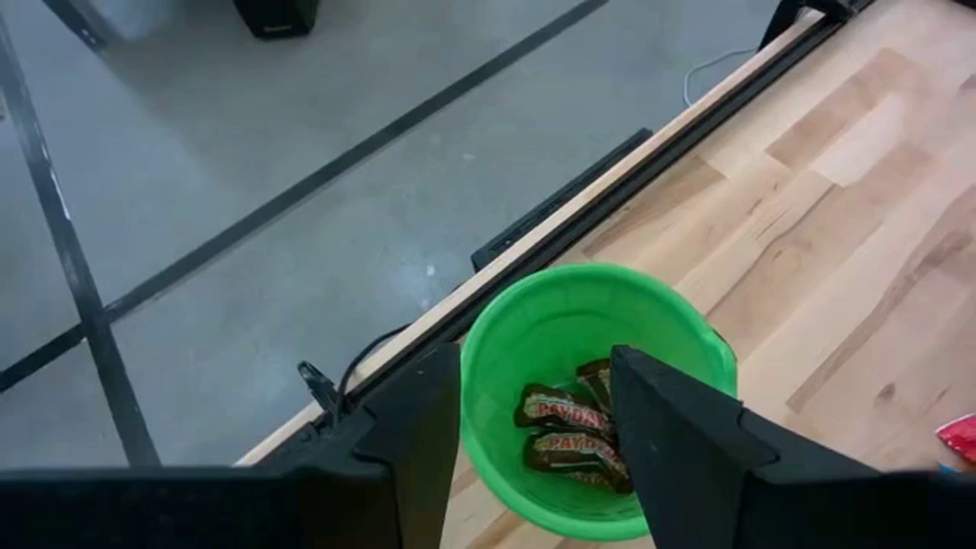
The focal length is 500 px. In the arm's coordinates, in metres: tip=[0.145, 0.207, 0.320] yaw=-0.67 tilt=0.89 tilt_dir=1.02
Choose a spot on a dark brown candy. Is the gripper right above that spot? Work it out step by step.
Dark brown candy: at (571, 452)
Spot straight below the gripper: (561, 499)
Gap right in the picture: about 0.009 m
Gap up in the picture: about 0.037 m
Picture right, in the arm's axes = (cos(yaw), sin(yaw)) = (cos(-0.67), sin(-0.67)) = (0.784, -0.621)
Picture up, in the arm's axes = (-sin(yaw), cos(yaw)) = (0.621, 0.784)
Move = gap right * picture right + gap up * picture up = 0.009 * (0.784, -0.621) + 0.037 * (0.621, 0.784) = (0.030, 0.023) m
Goal = tip + move = (0.145, 0.207) + (0.030, 0.023) = (0.175, 0.230) m
Length of the move = sqrt(0.030^2 + 0.023^2) = 0.038 m
Lined up (within 0.02 m)? 0.038 >= 0.02, so no
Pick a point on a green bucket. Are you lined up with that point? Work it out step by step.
Green bucket: at (581, 307)
Spot straight below the gripper: (561, 499)
Gap right in the picture: about 0.024 m
Gap up in the picture: about 0.126 m
Picture right, in the arm's axes = (cos(yaw), sin(yaw)) = (cos(-0.67), sin(-0.67)) = (0.784, -0.621)
Picture up, in the arm's axes = (-sin(yaw), cos(yaw)) = (0.621, 0.784)
Move = gap right * picture right + gap up * picture up = 0.024 * (0.784, -0.621) + 0.126 * (0.621, 0.784) = (0.097, 0.084) m
Goal = tip + move = (0.145, 0.207) + (0.097, 0.084) = (0.242, 0.291) m
Length of the move = sqrt(0.097^2 + 0.084^2) = 0.128 m
Lined up (within 0.02 m)? 0.128 >= 0.02, so no
